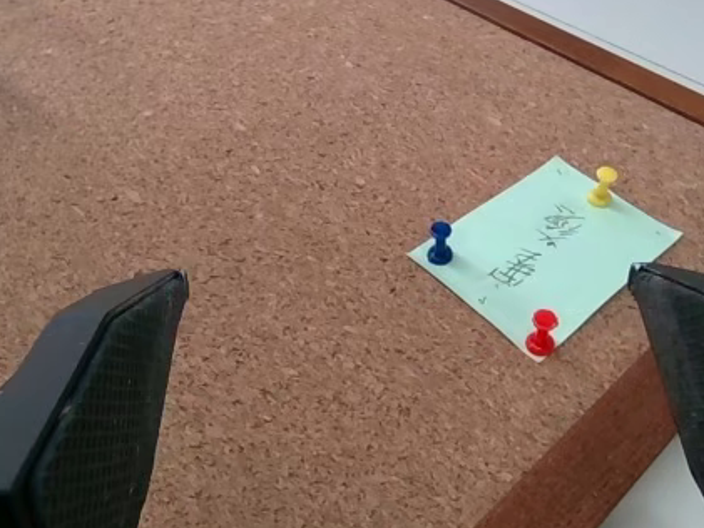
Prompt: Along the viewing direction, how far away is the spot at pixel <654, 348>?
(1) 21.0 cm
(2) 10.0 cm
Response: (2) 10.0 cm

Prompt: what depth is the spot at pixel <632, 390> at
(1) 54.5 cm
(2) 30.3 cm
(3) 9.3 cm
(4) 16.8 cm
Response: (4) 16.8 cm

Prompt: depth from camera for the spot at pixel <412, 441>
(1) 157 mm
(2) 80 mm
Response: (1) 157 mm

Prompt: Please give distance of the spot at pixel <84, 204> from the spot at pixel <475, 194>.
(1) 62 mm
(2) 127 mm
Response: (2) 127 mm

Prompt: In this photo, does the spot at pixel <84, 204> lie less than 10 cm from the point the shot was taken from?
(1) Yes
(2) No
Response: (2) No

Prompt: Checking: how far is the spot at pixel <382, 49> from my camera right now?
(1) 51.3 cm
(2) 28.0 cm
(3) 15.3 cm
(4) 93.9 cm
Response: (2) 28.0 cm

